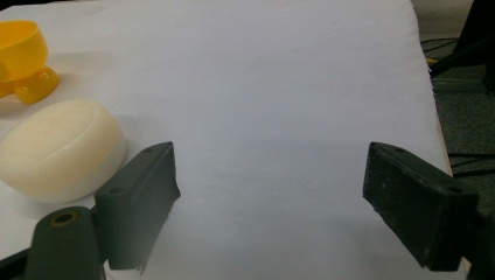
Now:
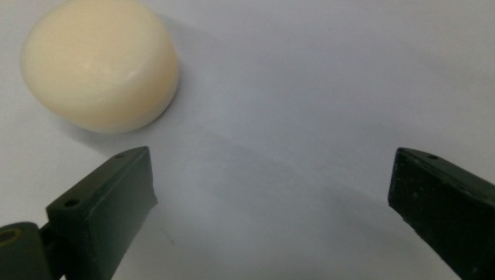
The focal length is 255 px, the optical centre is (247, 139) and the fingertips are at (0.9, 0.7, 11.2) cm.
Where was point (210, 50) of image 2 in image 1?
[152, 126]
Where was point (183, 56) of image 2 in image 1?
[131, 135]
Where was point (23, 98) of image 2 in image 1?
out of view
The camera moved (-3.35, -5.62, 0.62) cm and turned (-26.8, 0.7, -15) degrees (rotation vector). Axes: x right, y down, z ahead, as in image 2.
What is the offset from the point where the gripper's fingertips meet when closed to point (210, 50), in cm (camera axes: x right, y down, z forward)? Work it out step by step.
Match in image 1: (152, 126)
Lens distortion: small
With the camera's turn undone = (152, 126) rotated by (26.8, -0.7, 15) degrees = (157, -37)
Parallax in y = -37 − 50 = -87 px
Pixels from centre = -37 − 139 = -176 px
Depth = (focal length × move down − pixels from centre × move ahead) ÷ parallax = (255 × (-5.62) − (-176) × 0.62) ÷ (-87) = (-1433.1 − (-109.12)) ÷ (-87) = -1323.98 ÷ (-87) = 15.2 cm
Right of the camera = (x − centre x) × depth ÷ focal length = (210 − 247) × 15.2 ÷ 255 = -2.2 cm
Down from the camera = (y − centre y) × depth ÷ focal length = (50 − 139) × 15.2 ÷ 255 = -5.3 cm
Offset = (right, down, depth) − fingertips = (-2.2, -5.3, 15.2) − (0.9, 0.7, 11.2) = (-3.1, -6.0, 4.0) cm
Is that point where the fingertips would close? no
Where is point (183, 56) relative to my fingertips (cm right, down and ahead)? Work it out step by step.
Match in image 1: (131, 135)
Lens distortion: small
With the camera's turn undone = (131, 135) rotated by (26.8, -0.7, 15) degrees = (131, -32)
Parallax in y = -32 − 56 = -88 px
Pixels from centre = -32 − 139 = -171 px
Depth = (focal length × move down − pixels from centre × move ahead) ÷ parallax = (255 × (-5.62) − (-171) × 0.62) ÷ (-88) = (-1433.1 − (-106.02)) ÷ (-88) = -1327.08 ÷ (-88) = 15.1 cm
Right of the camera = (x − centre x) × depth ÷ focal length = (183 − 247) × 15.1 ÷ 255 = -3.8 cm
Down from the camera = (y − centre y) × depth ÷ focal length = (56 − 139) × 15.1 ÷ 255 = -4.9 cm
Offset = (right, down, depth) − fingertips = (-3.8, -4.9, 15.1) − (0.9, 0.7, 11.2) = (-4.7, -5.6, 3.9) cm
Is that point where the fingertips would close? no
